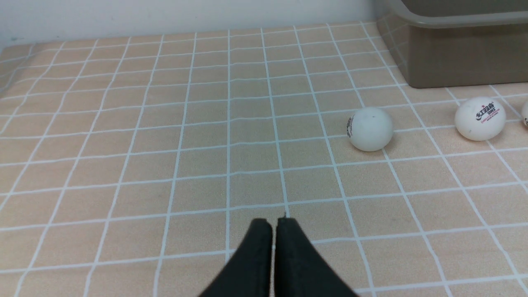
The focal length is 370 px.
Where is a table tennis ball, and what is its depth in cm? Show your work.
Position in the image: (369, 125)
Opposite edges: (347, 129), (393, 129)
Apparent size = 393 - 347 = 46 px
True size ≈ 3.9 cm
Distance = focal length · true size / apparent size = 370 · 3.9 / 46 = 31.4 cm
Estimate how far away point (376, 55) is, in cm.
47.1
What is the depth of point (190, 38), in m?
0.54
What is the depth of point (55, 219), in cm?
30.8
